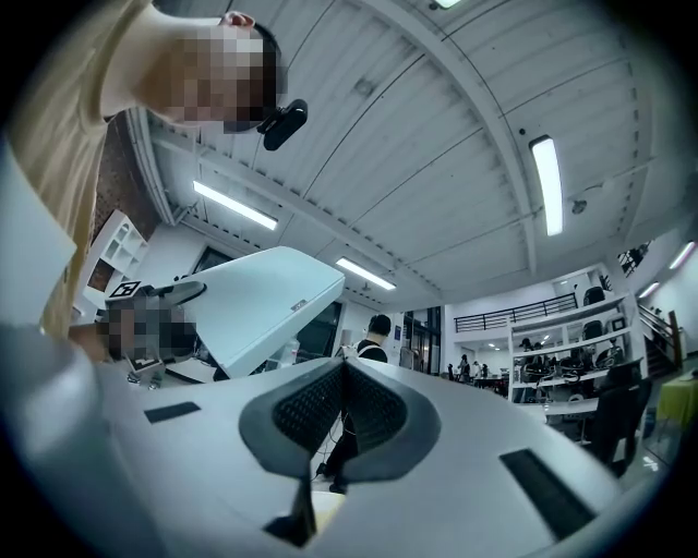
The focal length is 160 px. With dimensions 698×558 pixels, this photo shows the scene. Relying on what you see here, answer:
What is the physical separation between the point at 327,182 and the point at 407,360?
537.5 cm

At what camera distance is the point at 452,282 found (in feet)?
10.179

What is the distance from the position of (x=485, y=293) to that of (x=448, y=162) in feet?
9.324

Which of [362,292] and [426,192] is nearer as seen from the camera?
[426,192]

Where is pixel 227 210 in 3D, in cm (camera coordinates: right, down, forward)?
(-213.2, -120.0, 248.0)

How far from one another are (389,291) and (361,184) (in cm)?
288.5

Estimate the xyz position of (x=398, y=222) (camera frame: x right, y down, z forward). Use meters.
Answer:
(0.692, -0.737, 2.106)

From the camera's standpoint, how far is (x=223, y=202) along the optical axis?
176.5 centimetres

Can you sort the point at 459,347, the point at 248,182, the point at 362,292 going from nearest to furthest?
the point at 248,182 → the point at 362,292 → the point at 459,347

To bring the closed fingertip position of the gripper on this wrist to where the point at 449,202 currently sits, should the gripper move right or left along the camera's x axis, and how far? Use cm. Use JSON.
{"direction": "right", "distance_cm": 119.1}

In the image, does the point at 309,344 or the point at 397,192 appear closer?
the point at 397,192

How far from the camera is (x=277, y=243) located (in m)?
3.152

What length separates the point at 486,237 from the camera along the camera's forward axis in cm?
188.4

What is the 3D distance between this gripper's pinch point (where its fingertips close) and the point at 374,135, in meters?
1.770

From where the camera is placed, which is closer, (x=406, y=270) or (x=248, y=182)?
(x=248, y=182)

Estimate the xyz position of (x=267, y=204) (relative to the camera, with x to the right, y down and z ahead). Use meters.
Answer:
(-1.181, -1.103, 2.233)

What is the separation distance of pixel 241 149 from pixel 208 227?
7.967 ft

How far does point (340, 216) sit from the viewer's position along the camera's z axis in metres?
2.218

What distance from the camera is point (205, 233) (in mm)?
3026

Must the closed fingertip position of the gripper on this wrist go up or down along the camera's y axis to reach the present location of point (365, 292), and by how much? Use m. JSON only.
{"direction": "down", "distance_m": 0.348}

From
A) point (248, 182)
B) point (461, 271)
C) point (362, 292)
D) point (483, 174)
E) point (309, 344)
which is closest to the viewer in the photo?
point (483, 174)

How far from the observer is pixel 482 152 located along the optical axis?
1.049 meters

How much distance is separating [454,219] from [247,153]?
2.650 metres

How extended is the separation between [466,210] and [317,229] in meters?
2.097

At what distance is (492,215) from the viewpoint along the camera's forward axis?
1580 mm

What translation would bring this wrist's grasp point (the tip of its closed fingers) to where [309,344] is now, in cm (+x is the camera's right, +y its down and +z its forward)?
(-94.1, 164.2, 386.7)

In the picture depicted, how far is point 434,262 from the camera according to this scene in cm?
265.6
